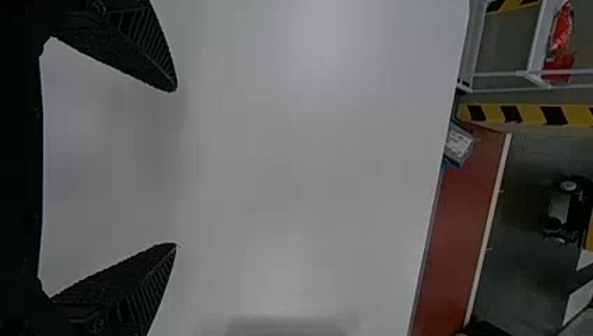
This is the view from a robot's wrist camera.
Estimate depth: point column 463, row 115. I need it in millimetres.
Approximately 1917 millimetres

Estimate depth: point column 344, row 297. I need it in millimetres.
Approximately 344 millimetres

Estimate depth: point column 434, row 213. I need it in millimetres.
Approximately 1973 millimetres

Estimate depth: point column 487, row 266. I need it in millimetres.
Approximately 2657 millimetres

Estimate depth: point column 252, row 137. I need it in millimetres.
Approximately 244 millimetres

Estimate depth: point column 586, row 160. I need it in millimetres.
Approximately 3957 millimetres

